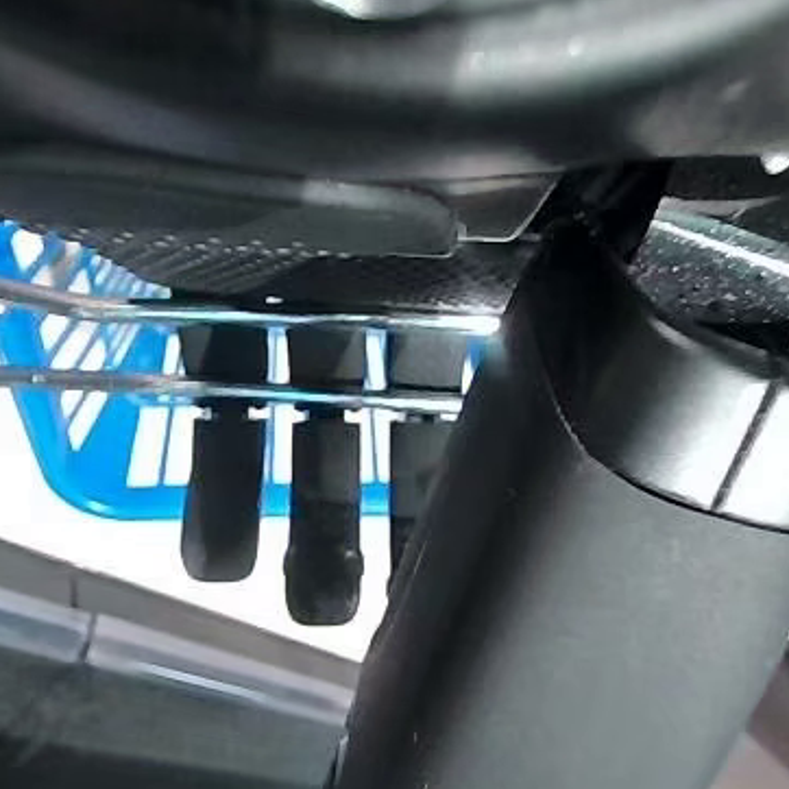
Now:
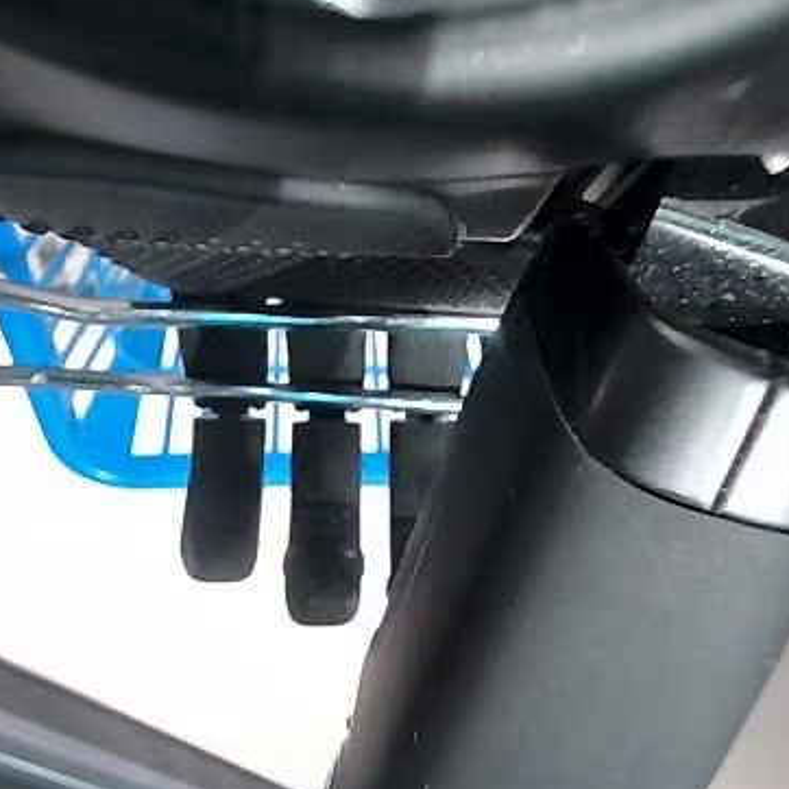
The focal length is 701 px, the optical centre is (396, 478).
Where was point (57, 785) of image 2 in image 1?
[212, 691]
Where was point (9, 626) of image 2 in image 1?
[141, 554]
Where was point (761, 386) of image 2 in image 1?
on the gripper
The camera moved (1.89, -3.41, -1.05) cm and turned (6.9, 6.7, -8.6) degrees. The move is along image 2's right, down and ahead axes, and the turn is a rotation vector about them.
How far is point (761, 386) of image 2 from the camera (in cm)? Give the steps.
Same point in image 1: it moves with the camera, so can't triangulate
Depth ~ 6.1 cm
